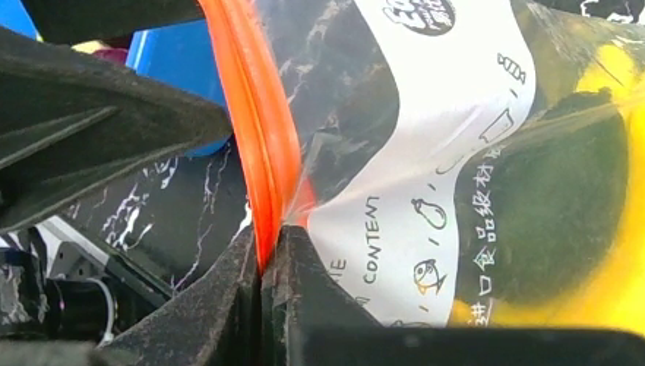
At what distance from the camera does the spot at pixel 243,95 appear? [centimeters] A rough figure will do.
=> 12 cm.
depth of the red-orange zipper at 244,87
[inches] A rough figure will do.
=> 5 in.
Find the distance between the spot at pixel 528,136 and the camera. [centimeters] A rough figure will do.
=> 17 cm.
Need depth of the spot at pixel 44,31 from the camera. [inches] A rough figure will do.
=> 10 in.
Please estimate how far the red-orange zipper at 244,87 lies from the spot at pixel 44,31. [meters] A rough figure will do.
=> 0.16 m.
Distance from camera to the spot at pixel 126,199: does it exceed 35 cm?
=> Yes.
